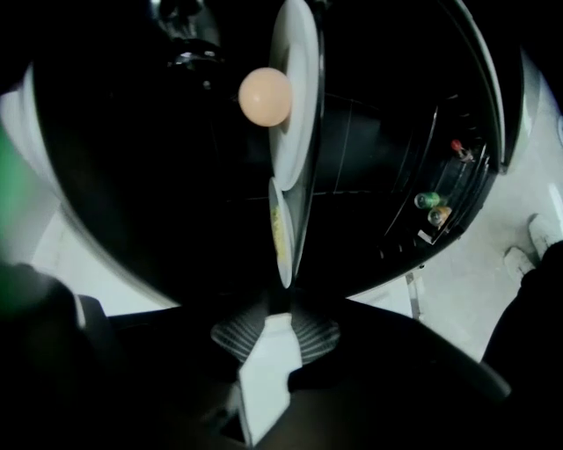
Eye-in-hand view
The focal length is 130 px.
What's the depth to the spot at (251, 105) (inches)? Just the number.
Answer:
2.9
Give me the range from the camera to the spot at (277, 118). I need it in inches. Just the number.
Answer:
3.2
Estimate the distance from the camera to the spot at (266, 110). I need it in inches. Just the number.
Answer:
3.0
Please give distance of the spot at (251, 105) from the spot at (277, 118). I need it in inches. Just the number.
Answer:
0.8
